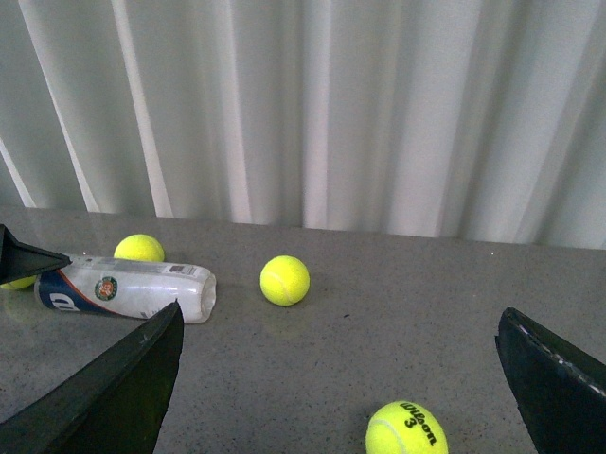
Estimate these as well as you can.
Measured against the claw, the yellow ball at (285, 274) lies left.
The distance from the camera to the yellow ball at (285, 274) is 50.3 cm.
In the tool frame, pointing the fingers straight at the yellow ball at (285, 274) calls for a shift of 3.3 cm left and 23.2 cm down.
